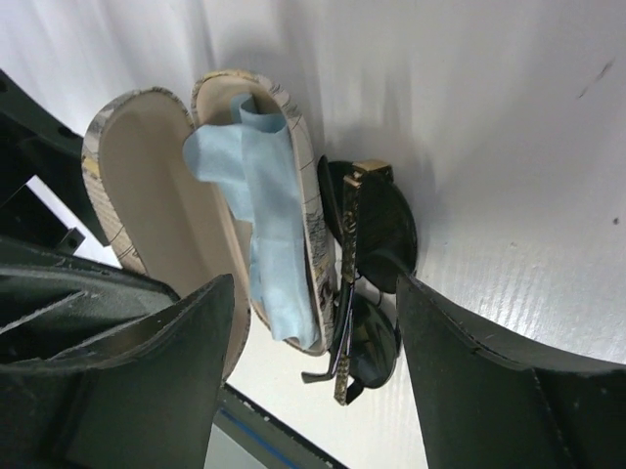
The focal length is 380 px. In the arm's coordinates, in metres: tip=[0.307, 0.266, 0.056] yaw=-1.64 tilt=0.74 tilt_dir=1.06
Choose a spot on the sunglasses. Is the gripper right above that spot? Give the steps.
Sunglasses: pixel (383, 234)
Where the gripper would land: (343, 256)
Error right in the picture: about 0.012 m
Error up in the picture: about 0.011 m
Picture right, in the arm's axes = (cos(yaw), sin(yaw)) = (cos(-1.64), sin(-1.64)) = (-0.069, -0.998)
Picture up, in the arm's axes = (-sin(yaw), cos(yaw)) = (0.998, -0.069)
Move = error right * picture right + error up * picture up = 0.012 * (-0.069, -0.998) + 0.011 * (0.998, -0.069) = (0.010, -0.013) m
Target = tip + move = (0.307, 0.266) + (0.010, -0.013) = (0.317, 0.253) m
Distance to move = sqrt(0.010^2 + (-0.013)^2) = 0.016 m
Lined up (within 0.02 m)? 0.016 < 0.02, so yes
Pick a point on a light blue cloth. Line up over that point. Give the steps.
Light blue cloth: pixel (262, 210)
Where the gripper would land: (343, 256)
Error right in the picture: about -0.039 m
Error up in the picture: about 0.012 m
Picture right, in the arm's axes = (cos(yaw), sin(yaw)) = (cos(-1.64), sin(-1.64)) = (-0.069, -0.998)
Picture up, in the arm's axes = (-sin(yaw), cos(yaw)) = (0.998, -0.069)
Move = error right * picture right + error up * picture up = -0.039 * (-0.069, -0.998) + 0.012 * (0.998, -0.069) = (0.015, 0.038) m
Target = tip + move = (0.307, 0.266) + (0.015, 0.038) = (0.322, 0.304) m
Distance to move = sqrt(0.015^2 + 0.038^2) = 0.041 m
Lined up before moving (within 0.02 m)? 0.041 >= 0.02, so no
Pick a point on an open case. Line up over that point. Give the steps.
Open case: pixel (147, 186)
Where the gripper would land: (343, 256)
Error right in the picture: about -0.077 m
Error up in the picture: about 0.025 m
Picture right, in the arm's axes = (cos(yaw), sin(yaw)) = (cos(-1.64), sin(-1.64)) = (-0.069, -0.998)
Picture up, in the arm's axes = (-sin(yaw), cos(yaw)) = (0.998, -0.069)
Move = error right * picture right + error up * picture up = -0.077 * (-0.069, -0.998) + 0.025 * (0.998, -0.069) = (0.030, 0.075) m
Target = tip + move = (0.307, 0.266) + (0.030, 0.075) = (0.337, 0.341) m
Distance to move = sqrt(0.030^2 + 0.075^2) = 0.081 m
Lined up before moving (within 0.02 m)? 0.081 >= 0.02, so no
